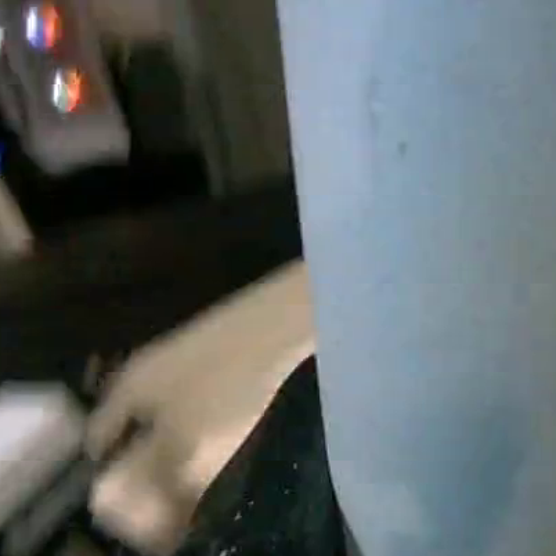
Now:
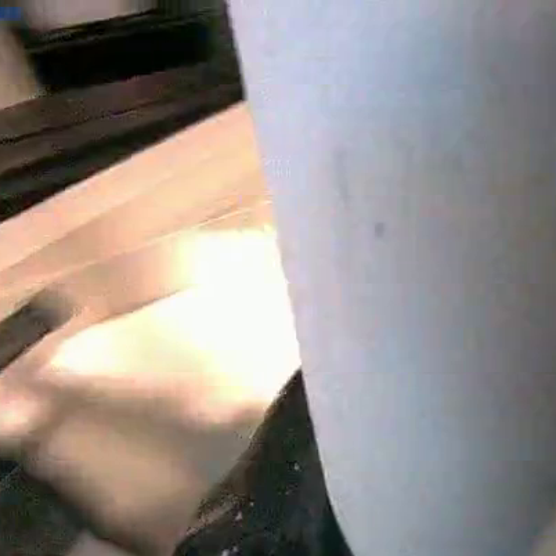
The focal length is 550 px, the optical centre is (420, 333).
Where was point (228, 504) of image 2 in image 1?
on the gripper
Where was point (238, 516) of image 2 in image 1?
on the gripper
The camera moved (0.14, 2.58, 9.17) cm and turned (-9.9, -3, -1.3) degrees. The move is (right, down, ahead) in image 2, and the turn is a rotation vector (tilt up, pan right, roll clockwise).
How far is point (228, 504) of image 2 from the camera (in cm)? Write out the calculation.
Match in image 1: it moves with the camera, so can't triangulate
Estimated depth ≈ 6.2 cm
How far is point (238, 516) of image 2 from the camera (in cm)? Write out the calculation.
Match in image 1: it moves with the camera, so can't triangulate
Estimated depth ≈ 6.1 cm
